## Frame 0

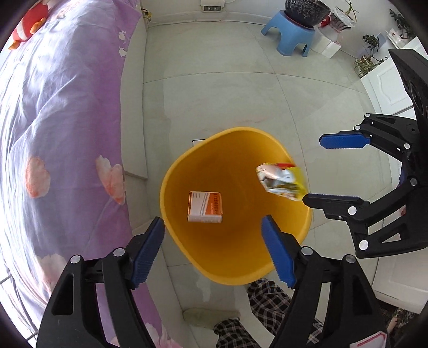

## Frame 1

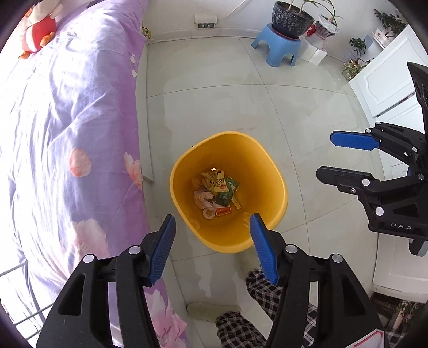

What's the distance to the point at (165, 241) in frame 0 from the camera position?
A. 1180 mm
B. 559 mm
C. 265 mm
B.
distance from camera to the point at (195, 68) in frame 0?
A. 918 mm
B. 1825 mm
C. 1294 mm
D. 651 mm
D.
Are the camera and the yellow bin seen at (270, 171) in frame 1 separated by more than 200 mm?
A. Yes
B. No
A.
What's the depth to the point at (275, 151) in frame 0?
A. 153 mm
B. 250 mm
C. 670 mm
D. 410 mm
B.
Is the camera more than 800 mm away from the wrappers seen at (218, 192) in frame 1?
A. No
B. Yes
A.
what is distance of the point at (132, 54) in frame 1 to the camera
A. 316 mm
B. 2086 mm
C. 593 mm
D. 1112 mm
A.
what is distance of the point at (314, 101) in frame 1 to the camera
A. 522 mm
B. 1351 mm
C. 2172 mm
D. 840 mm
D.
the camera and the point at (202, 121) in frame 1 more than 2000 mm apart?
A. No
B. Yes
A.
